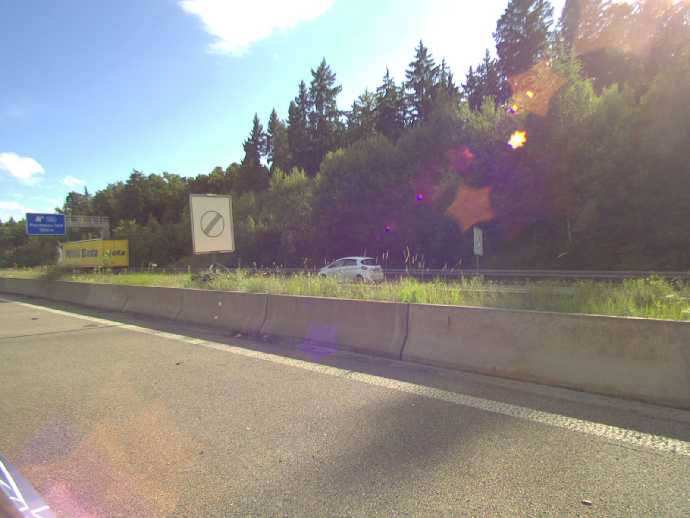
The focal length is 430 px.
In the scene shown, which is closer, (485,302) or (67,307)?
(485,302)

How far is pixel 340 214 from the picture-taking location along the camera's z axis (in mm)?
33985

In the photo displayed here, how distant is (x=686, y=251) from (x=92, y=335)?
998 inches

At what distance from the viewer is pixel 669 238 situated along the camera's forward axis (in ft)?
69.9

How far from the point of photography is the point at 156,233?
66644 mm

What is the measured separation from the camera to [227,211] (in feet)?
41.3

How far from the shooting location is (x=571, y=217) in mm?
23540

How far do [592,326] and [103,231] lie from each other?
7608 centimetres

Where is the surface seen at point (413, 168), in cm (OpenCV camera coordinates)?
(487, -622, 3054)

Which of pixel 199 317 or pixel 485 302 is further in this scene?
pixel 199 317

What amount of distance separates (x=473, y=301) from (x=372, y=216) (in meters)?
25.6

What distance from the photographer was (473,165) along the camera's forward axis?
2859 centimetres

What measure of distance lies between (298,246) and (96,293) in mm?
29323

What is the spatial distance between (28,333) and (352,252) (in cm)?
2959

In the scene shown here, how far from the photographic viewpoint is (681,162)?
67.6 feet

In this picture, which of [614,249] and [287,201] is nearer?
[614,249]

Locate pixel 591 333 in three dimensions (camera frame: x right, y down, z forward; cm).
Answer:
(282, 82, 491)

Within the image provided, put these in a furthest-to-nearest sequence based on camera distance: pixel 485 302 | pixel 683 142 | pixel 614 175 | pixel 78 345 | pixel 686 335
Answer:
pixel 614 175 → pixel 683 142 → pixel 78 345 → pixel 485 302 → pixel 686 335

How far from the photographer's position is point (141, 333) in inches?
372

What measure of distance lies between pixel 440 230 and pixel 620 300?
24563 millimetres

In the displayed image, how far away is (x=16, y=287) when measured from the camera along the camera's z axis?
23.2 meters

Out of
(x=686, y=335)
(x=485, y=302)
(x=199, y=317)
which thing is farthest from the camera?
(x=199, y=317)

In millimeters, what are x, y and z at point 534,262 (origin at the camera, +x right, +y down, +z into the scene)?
(11850, 184, 26877)
